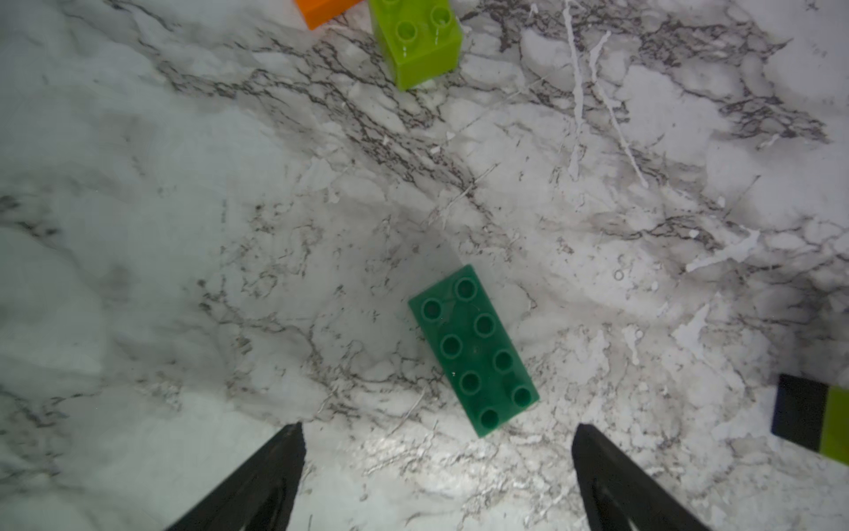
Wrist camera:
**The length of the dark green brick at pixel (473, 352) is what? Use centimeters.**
About 6.2cm.

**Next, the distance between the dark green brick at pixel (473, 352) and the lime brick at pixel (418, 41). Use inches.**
About 4.9in.

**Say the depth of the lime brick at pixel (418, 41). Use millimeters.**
About 124mm.

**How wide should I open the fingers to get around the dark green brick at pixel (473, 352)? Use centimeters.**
About 3.1cm.

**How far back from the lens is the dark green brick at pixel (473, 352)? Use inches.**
About 4.9in.

